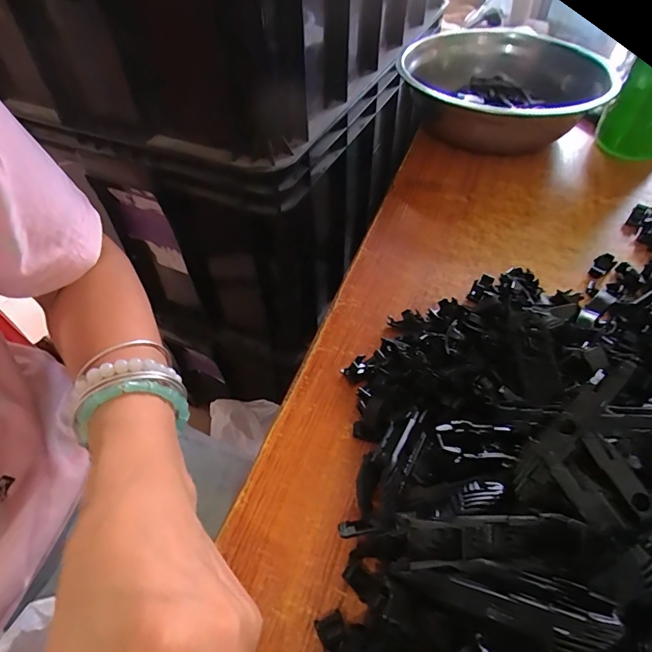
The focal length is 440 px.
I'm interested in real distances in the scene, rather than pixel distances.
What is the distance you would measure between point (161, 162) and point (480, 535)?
1.407 ft

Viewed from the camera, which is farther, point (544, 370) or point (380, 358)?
point (380, 358)

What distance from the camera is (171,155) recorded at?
42.8cm

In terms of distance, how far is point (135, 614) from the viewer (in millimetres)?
137

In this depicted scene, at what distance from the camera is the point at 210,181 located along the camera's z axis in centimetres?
43.8

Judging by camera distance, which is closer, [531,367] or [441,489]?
[441,489]

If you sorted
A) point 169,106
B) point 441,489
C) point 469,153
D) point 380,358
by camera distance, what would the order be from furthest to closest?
point 469,153 > point 169,106 > point 380,358 > point 441,489

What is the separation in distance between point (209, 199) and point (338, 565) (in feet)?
1.245

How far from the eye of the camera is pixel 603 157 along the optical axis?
0.406 m

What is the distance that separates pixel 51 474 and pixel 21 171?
0.650 feet

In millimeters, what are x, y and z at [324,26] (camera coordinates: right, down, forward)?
(-2, -290, 426)

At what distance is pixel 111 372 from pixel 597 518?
0.767 ft

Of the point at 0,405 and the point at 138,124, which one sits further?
the point at 138,124

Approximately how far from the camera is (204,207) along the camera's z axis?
1.562ft

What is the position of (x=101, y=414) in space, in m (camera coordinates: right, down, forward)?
(-0.111, 0.044, 0.217)

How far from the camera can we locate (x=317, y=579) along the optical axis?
0.645ft

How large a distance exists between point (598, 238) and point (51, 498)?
0.442 meters

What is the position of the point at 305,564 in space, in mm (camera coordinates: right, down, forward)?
(-9, 109, 200)

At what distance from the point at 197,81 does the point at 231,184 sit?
0.301 ft

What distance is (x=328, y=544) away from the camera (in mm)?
205

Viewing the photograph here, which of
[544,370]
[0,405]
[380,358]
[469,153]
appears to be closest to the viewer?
[544,370]

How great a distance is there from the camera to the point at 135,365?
0.788ft

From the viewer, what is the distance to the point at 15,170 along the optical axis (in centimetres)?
23.1
